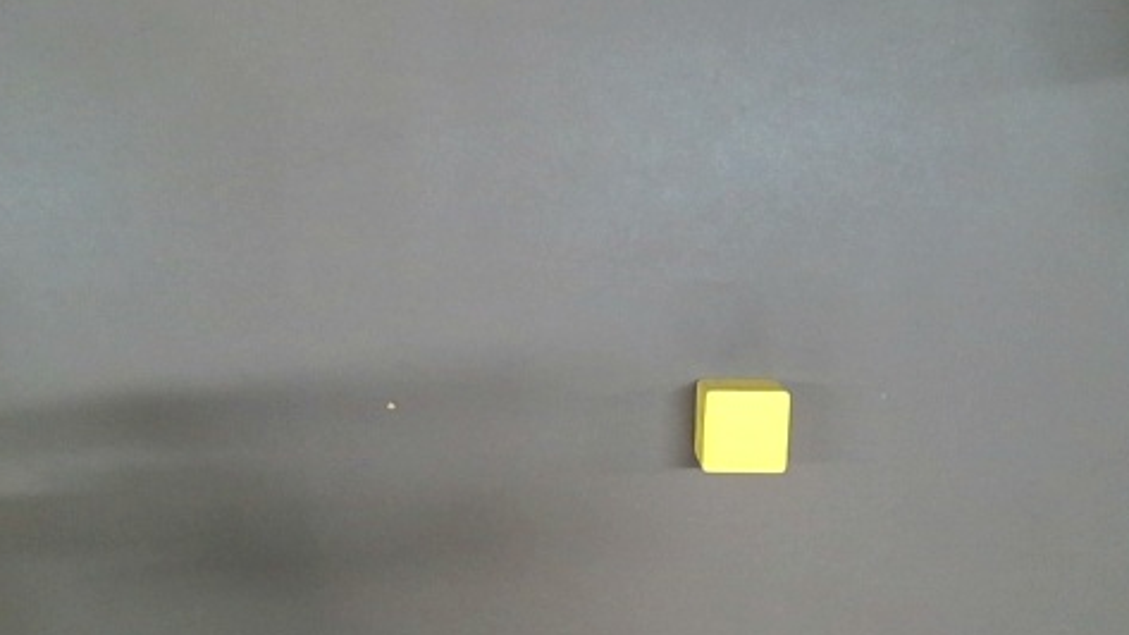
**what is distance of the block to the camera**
54.9 centimetres

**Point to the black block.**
not in frame

